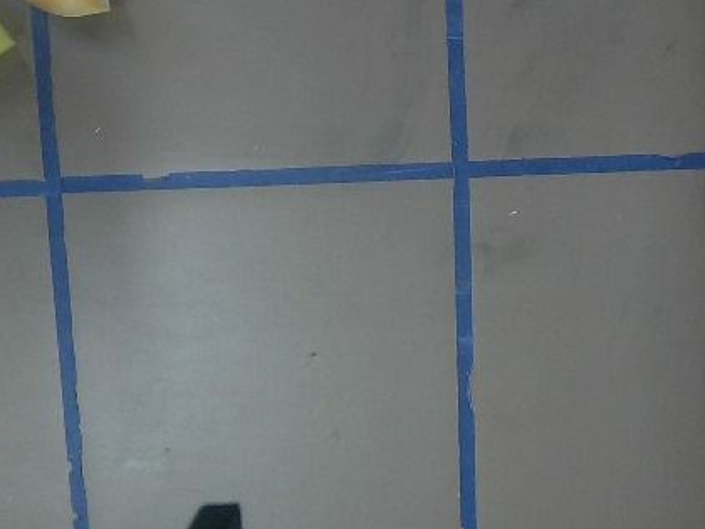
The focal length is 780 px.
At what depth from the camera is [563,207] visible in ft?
1.50

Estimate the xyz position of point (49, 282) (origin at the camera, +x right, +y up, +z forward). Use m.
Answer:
(-0.185, -0.011, 0.495)

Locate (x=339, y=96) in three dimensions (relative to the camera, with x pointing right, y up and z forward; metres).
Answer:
(-0.007, 0.099, 0.458)

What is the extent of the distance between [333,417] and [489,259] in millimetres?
139

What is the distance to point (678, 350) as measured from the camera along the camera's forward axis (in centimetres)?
46.3

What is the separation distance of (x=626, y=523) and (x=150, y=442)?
30.5 cm

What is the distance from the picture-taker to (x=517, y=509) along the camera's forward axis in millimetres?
490

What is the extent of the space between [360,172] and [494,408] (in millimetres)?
168

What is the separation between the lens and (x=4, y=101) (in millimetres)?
481

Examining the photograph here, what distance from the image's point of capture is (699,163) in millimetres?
443

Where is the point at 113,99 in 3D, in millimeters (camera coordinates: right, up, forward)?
(-142, 98, 473)

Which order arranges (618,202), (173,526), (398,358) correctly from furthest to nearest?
(173,526), (398,358), (618,202)

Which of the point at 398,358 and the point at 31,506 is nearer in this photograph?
the point at 398,358

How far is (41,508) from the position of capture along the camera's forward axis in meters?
0.52

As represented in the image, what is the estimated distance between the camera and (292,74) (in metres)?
0.46

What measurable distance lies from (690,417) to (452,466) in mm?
151

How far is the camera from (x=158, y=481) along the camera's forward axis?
1.675ft

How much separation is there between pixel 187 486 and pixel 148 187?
19.0cm

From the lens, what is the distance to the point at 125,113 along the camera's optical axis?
47.4 cm

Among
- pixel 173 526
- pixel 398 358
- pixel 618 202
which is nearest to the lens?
pixel 618 202

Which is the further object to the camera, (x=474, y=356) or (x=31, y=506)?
(x=31, y=506)

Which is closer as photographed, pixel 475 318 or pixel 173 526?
pixel 475 318

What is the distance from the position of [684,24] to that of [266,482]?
1.240 ft
